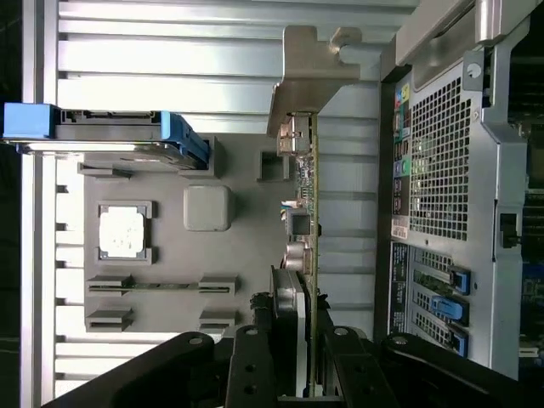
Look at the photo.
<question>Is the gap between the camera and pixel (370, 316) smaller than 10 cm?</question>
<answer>nope</answer>
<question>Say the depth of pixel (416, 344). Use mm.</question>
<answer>Around 100 mm.</answer>
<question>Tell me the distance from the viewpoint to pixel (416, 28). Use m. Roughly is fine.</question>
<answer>The camera is 0.26 m from pixel (416, 28).</answer>
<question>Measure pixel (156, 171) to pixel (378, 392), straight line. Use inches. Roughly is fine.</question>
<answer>~12 in</answer>
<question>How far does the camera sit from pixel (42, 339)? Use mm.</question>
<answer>It's roughly 353 mm from the lens.</answer>
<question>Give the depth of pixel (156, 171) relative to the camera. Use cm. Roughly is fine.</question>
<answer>It's roughly 34 cm from the lens.</answer>
